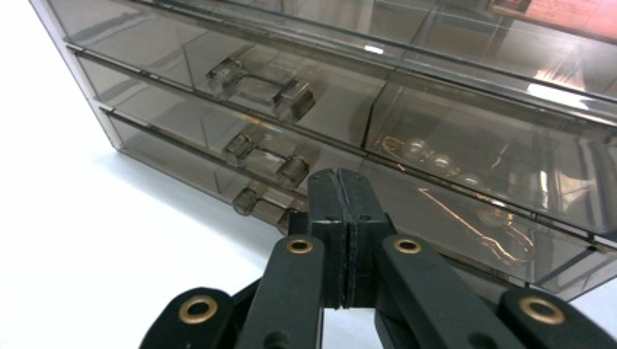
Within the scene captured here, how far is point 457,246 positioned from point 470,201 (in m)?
0.03

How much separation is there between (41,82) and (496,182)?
0.32 meters

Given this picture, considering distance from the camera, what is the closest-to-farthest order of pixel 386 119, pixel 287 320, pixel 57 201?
pixel 287 320 < pixel 386 119 < pixel 57 201

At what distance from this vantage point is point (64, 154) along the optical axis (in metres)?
0.20

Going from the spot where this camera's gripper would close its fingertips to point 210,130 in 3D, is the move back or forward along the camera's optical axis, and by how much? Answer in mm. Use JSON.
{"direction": "forward", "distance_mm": 27}

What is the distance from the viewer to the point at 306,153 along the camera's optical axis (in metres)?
0.12

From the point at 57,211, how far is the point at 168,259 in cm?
7.2

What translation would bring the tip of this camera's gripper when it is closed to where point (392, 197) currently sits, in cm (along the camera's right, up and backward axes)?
(2.2, -0.2, -0.3)

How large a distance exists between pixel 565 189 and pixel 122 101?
181mm

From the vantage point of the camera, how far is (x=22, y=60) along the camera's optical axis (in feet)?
0.88

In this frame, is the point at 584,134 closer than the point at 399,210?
Yes

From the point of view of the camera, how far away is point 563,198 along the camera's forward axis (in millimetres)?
86

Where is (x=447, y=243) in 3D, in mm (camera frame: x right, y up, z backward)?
(53, -26, -119)

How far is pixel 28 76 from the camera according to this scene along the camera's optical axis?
0.827ft

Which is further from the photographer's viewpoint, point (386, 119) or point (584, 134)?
point (386, 119)

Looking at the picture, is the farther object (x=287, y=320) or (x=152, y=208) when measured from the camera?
(x=152, y=208)

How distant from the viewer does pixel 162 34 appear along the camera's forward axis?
0.376ft

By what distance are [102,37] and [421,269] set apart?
15.1 centimetres

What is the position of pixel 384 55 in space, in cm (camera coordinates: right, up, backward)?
(2.0, 3.1, -8.3)

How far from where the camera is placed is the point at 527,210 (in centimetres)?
9.3

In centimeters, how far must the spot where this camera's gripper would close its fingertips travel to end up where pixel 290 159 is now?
2.3

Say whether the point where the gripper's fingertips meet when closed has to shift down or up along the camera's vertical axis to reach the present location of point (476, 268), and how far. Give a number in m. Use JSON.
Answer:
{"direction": "down", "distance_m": 0.026}

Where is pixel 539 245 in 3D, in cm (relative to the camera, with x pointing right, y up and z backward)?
(7.4, -2.3, -10.0)

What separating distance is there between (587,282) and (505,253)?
0.02 meters

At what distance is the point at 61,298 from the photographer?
0.14 m

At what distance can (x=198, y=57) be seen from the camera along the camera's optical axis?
11.4 centimetres

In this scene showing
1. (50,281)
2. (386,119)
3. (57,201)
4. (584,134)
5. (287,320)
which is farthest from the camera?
(57,201)
